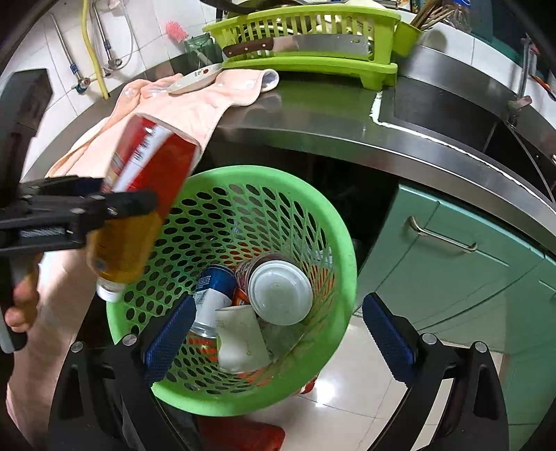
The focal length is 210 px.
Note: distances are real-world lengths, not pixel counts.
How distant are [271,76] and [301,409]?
40.12 inches

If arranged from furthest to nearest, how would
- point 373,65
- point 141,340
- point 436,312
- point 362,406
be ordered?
point 362,406
point 436,312
point 373,65
point 141,340

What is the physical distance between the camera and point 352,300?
154mm

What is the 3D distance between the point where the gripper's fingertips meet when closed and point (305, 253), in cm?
16.0

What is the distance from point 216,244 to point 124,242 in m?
0.210

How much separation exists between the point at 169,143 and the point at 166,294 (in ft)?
0.766

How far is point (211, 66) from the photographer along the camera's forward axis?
0.488 metres

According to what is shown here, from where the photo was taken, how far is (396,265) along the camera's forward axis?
1.198 ft

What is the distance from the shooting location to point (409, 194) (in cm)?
23.3

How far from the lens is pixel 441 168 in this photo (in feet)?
0.596

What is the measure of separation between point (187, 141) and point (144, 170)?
0.125 feet

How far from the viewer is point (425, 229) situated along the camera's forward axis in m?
0.259

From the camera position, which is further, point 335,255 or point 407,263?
point 407,263

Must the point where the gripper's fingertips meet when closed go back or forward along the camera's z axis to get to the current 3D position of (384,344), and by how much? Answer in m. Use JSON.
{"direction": "back", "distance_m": 0.051}

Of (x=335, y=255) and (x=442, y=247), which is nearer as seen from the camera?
(x=335, y=255)

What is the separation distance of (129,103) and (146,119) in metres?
0.676

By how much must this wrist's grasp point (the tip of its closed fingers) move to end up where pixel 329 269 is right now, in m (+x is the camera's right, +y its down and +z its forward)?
(0.051, -0.003, 0.079)

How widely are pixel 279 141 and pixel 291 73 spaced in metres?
0.310

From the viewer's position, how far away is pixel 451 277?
0.306 metres

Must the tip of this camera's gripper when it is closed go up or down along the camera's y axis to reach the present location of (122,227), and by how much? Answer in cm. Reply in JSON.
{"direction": "up", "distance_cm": 4.3}

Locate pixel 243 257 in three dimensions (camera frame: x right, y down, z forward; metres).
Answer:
(-0.060, 0.038, 0.384)

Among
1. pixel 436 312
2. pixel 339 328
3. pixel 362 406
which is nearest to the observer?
pixel 339 328

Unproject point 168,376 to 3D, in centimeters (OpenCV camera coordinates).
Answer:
(-10.3, 13.3, 15.2)

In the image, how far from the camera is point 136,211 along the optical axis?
0.122 metres

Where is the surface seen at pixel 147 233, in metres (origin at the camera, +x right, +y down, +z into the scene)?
(-0.104, -0.002, 0.149)

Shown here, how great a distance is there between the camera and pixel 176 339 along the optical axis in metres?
0.082

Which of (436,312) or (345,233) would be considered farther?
(436,312)
